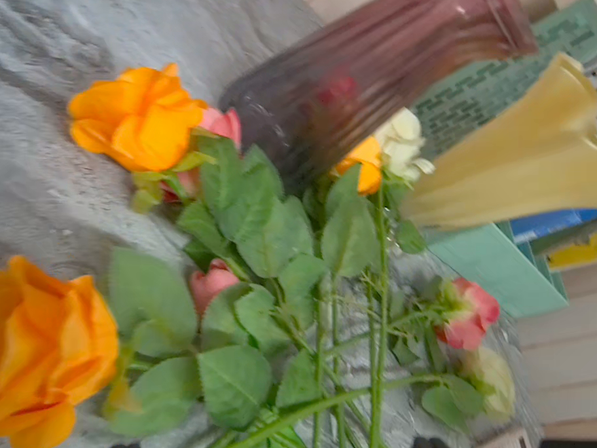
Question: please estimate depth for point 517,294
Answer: 70.2 centimeters

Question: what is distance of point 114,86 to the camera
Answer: 21.0 centimeters

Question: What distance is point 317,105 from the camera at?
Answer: 30.5 centimeters

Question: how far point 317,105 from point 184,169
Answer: 11.2 centimeters

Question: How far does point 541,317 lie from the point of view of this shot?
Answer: 80.0 centimeters

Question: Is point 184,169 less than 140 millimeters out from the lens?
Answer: no

